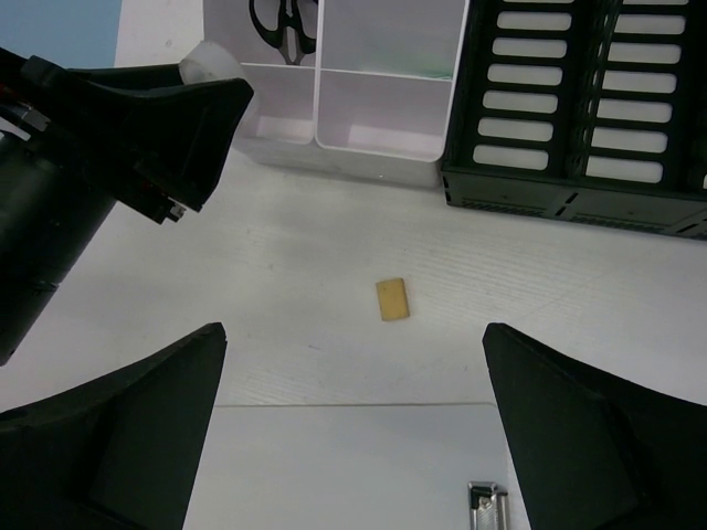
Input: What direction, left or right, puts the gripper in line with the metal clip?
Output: right
